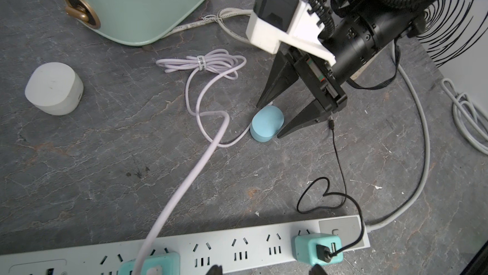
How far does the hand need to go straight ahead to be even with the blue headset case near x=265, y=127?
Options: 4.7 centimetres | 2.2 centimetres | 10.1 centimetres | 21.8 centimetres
21.8 centimetres

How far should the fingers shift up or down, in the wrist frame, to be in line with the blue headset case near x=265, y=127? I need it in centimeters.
up 0.5 centimetres

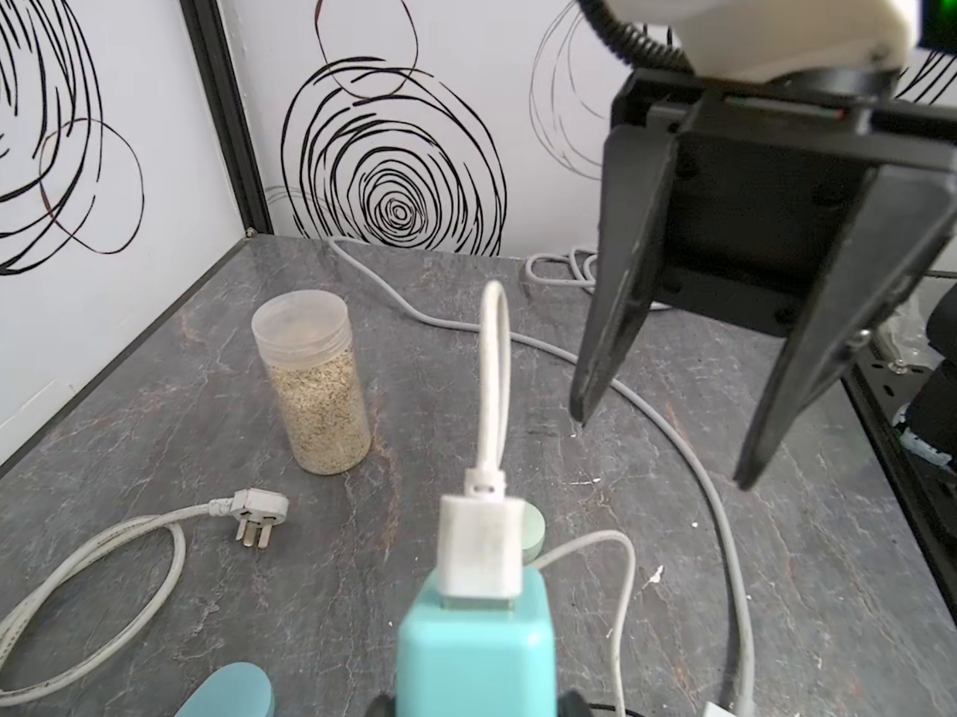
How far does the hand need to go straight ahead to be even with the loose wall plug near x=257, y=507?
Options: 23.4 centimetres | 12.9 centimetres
23.4 centimetres

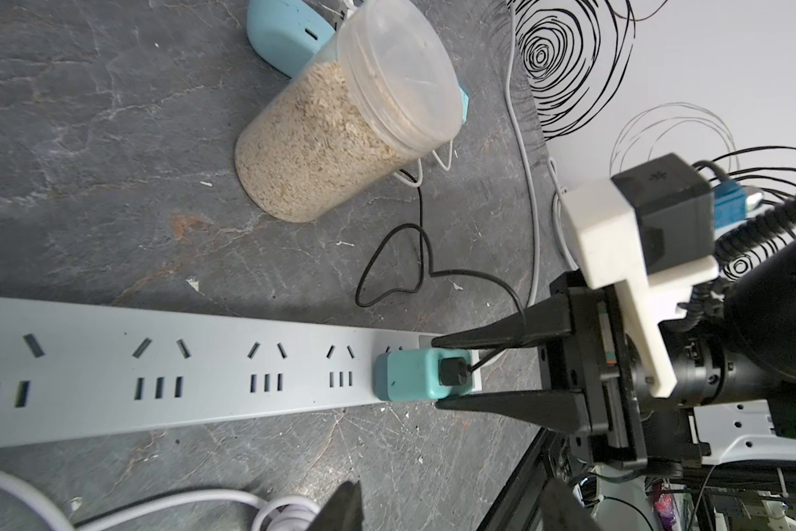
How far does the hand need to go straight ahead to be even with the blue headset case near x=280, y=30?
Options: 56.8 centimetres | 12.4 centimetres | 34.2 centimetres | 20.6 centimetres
20.6 centimetres

